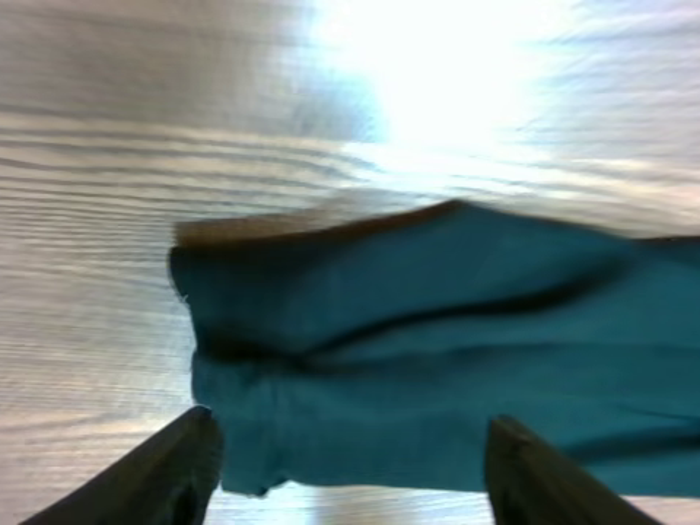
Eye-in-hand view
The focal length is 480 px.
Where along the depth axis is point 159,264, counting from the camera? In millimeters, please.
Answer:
The camera is 227 mm from point 159,264.
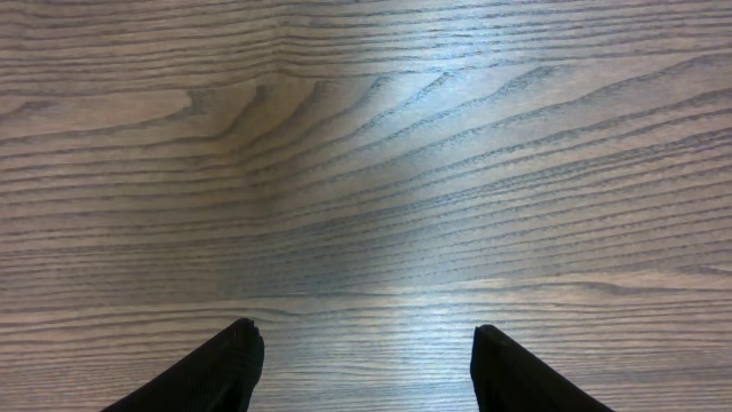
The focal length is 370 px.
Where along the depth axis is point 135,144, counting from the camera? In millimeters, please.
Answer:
The camera is 198 mm from point 135,144.
